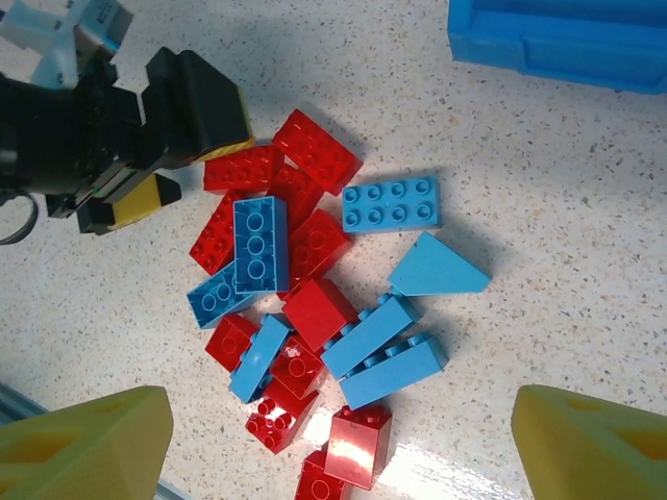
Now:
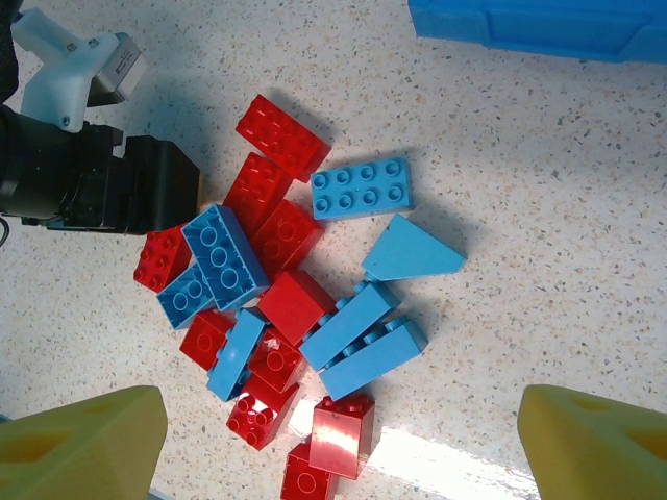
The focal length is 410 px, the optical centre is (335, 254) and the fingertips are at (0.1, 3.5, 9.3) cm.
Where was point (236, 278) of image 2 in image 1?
[263, 270]
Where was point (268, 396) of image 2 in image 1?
[288, 401]
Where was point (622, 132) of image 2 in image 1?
[655, 163]
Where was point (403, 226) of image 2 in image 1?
[430, 243]
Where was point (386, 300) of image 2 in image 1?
[408, 313]
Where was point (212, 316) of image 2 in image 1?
[238, 319]
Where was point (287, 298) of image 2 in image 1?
[311, 305]
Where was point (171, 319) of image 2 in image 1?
[198, 318]
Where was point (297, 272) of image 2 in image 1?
[323, 280]
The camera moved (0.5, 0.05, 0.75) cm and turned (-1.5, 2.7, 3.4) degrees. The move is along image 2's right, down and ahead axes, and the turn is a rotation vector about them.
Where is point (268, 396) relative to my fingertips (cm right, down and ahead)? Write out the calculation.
Same point in image 1: (288, 401)
Lens distortion: small
With the camera's turn undone = (288, 401) rotated by (1.5, -2.7, -3.4) degrees = (277, 393)
Parallax in x = 277 − 268 = 9 px, too small to triangulate
Estimated depth ≈ 27.9 cm
Right of the camera = (x − centre x) × depth / focal length = (268 − 335) × 27.9 / 410 = -4.6 cm
Down from the camera = (y − centre y) × depth / focal length = (396 − 254) × 27.9 / 410 = 9.7 cm
From the fingertips = (right, down, depth) − fingertips = (-4.6, 9.7, 27.9) − (0.1, 3.5, 9.3) = (-4.7, 6.2, 18.6) cm
Would closing now pinch that exact spot? no
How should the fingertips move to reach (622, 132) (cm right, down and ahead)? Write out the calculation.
Same point in image 1: (655, 163)
Lens distortion: small
With the camera's turn undone = (655, 163) rotated by (1.5, -2.7, -3.4) degrees = (621, 137)
Parallax in y = 137 − 132 = 5 px, too small to triangulate
Estimated depth ≈ 22.9 cm
Right of the camera ≈ 16.3 cm
Down from the camera ≈ -6.9 cm
From the fingertips = (right, down, depth) − fingertips = (16.3, -6.9, 22.9) − (0.1, 3.5, 9.3) = (16.2, -10.4, 13.6) cm
Would closing now pinch that exact spot? no
